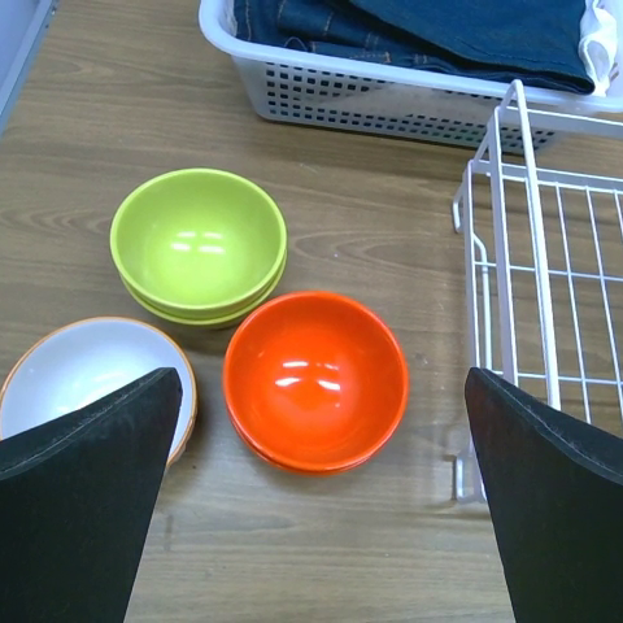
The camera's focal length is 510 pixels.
**Question:** width check, the lime green bowl @ (197, 234) vs 20 centimeters: is it wider
Options: Yes | No
**Answer:** No

**Question:** what depth is the white bowl @ (90, 357) at
Options: 32.1 centimeters | 144.6 centimeters | 15.1 centimeters | 68.1 centimeters
**Answer:** 32.1 centimeters

